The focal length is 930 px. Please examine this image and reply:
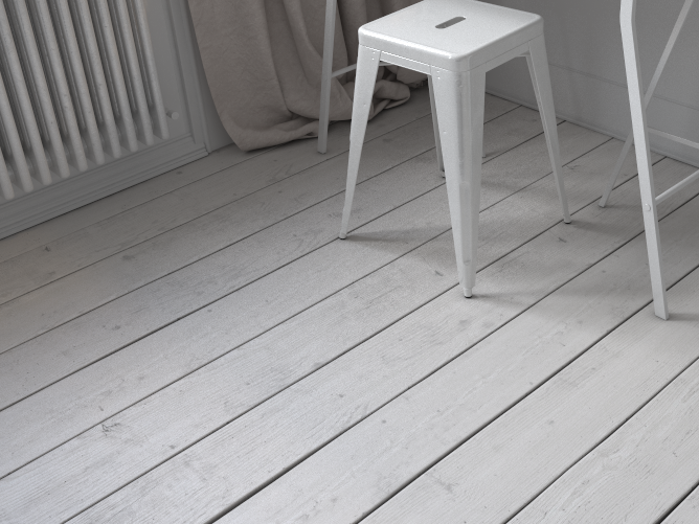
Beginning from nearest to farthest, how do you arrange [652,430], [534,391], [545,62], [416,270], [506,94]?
[652,430]
[534,391]
[545,62]
[416,270]
[506,94]

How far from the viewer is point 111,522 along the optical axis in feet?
5.21

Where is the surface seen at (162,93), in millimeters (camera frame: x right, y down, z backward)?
(-513, -464, -2568)

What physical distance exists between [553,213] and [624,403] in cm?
69

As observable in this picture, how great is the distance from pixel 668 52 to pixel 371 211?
82cm

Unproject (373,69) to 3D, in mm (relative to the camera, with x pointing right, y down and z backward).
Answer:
(51, -414, -1979)

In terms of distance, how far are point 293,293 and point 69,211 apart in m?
0.76

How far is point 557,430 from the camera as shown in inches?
65.8

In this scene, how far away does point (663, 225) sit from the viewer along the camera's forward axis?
2.20 metres

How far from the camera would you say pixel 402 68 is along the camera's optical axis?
280 cm

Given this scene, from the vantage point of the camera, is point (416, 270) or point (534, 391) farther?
point (416, 270)

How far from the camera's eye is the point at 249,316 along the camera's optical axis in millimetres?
2034

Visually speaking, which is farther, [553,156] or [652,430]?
[553,156]

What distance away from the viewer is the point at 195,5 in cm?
244

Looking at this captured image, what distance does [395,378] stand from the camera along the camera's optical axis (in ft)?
5.99

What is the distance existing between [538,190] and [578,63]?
475 millimetres

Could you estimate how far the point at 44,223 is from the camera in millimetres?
2447

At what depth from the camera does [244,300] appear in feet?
6.84

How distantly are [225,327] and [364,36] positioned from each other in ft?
2.26

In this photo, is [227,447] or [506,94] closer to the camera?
[227,447]

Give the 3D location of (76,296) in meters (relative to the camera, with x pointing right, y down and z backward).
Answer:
(-0.62, 0.08, -2.15)

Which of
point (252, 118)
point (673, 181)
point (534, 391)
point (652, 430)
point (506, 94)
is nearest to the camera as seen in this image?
point (652, 430)

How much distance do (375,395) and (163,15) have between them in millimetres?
1264
